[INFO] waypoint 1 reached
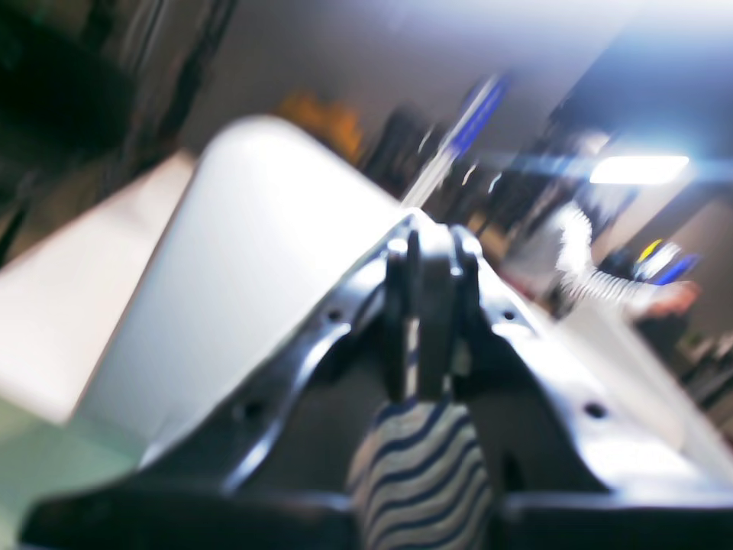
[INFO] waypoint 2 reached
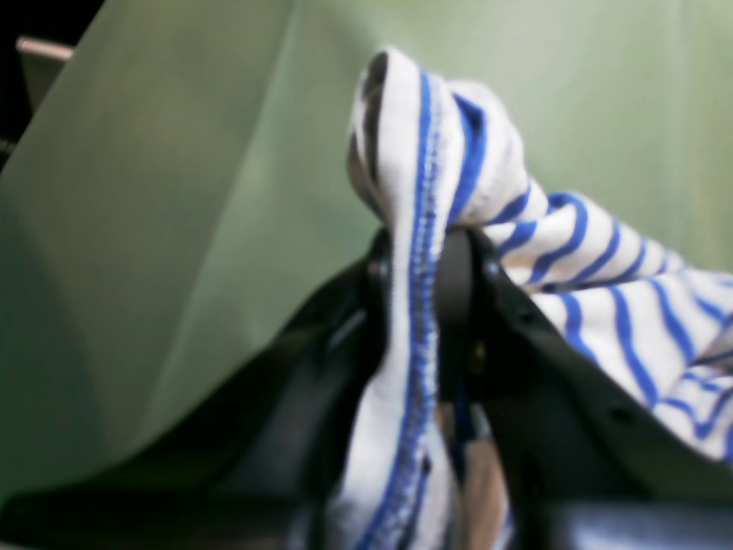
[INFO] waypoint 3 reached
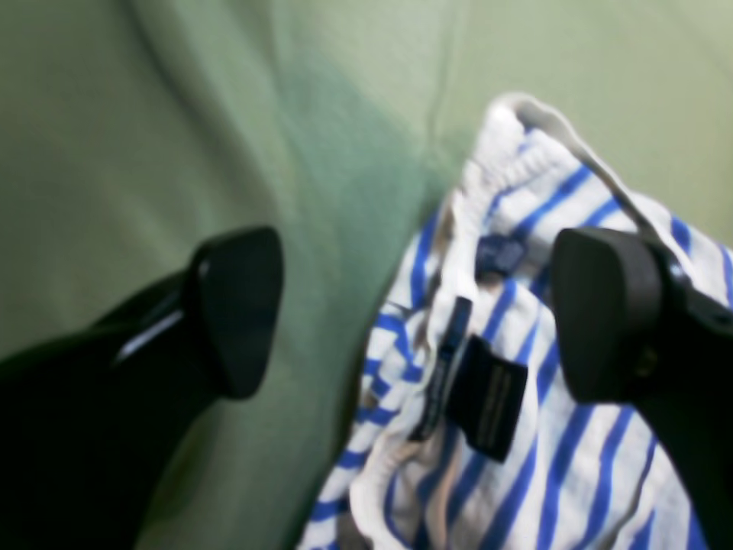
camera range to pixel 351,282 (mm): 188
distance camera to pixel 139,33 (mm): 186
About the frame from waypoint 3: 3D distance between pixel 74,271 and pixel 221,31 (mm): 118
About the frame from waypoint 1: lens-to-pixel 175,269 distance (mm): 471
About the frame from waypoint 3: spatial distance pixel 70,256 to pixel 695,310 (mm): 194
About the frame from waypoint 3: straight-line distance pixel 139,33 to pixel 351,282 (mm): 136
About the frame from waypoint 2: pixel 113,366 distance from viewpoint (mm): 192
